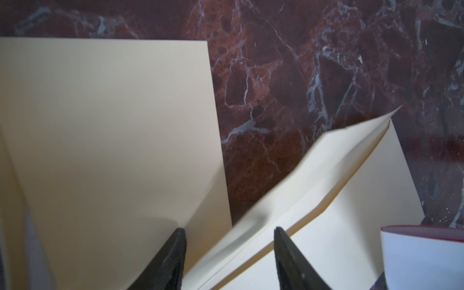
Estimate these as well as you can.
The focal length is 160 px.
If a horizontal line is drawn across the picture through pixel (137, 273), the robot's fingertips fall above it.
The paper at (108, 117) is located 0.092m from the end effector's fingertips.
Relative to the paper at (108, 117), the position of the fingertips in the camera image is lower.
